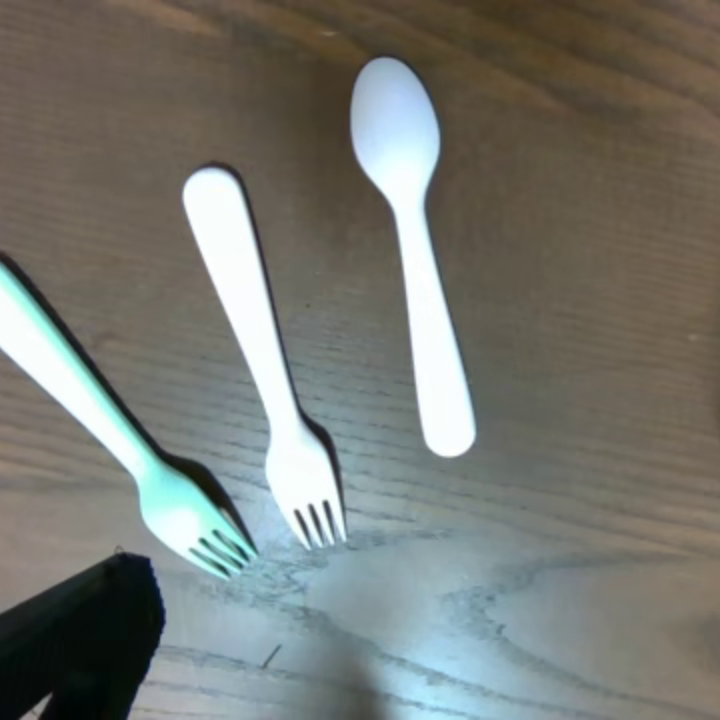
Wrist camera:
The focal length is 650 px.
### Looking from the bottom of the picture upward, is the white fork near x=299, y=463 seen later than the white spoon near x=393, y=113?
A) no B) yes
A

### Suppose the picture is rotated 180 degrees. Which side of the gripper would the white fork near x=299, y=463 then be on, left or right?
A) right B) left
A

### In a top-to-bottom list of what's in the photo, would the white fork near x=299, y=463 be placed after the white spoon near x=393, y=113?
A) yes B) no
A

